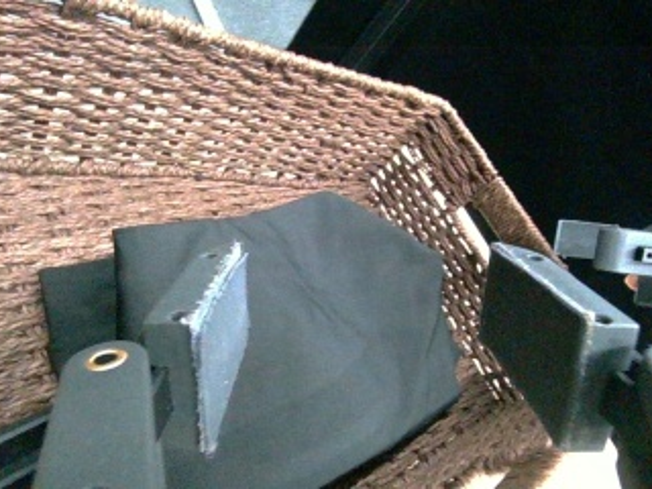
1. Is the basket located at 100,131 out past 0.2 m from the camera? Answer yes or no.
yes
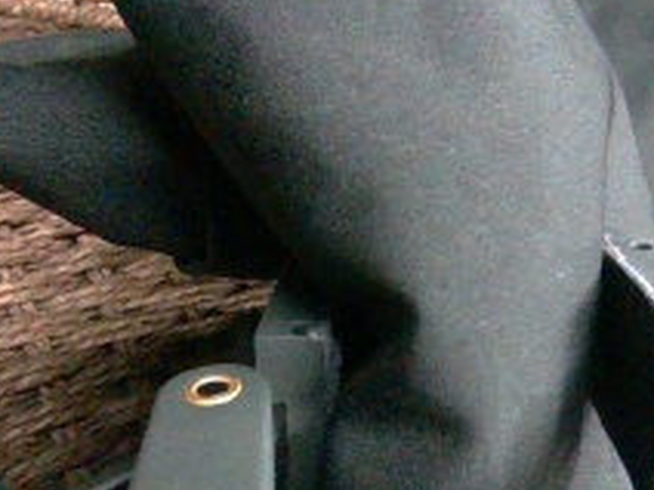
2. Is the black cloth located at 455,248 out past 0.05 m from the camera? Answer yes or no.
yes
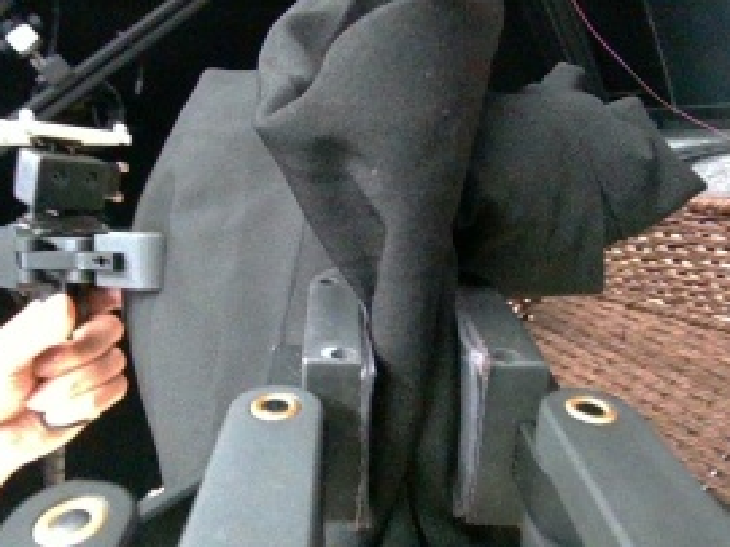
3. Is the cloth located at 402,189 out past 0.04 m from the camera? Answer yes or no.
yes
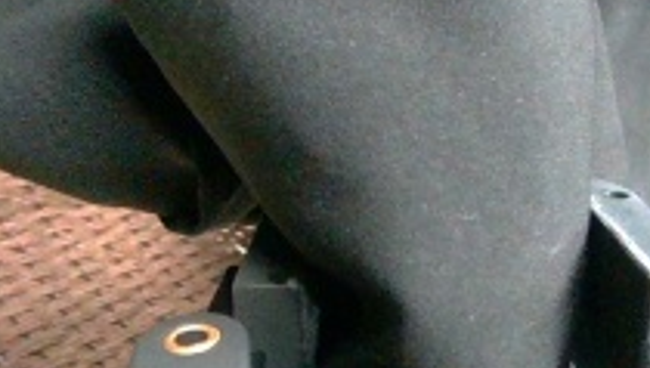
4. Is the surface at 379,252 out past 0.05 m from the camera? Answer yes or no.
yes
